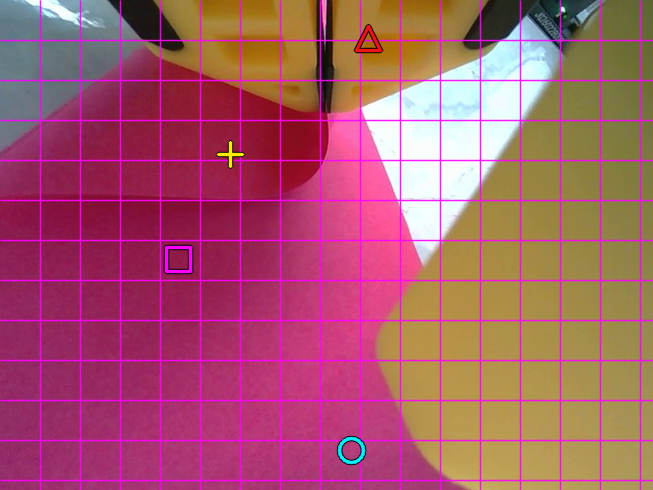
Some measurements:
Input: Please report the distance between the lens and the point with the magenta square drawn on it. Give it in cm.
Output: 6.6
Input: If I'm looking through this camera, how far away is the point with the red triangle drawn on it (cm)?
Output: 6.8
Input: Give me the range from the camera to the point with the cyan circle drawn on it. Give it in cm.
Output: 7.3
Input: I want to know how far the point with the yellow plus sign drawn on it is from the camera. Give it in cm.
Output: 8.0
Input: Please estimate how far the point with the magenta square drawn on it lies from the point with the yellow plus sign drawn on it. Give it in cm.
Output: 2.5
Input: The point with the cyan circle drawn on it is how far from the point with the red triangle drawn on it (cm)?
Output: 7.3
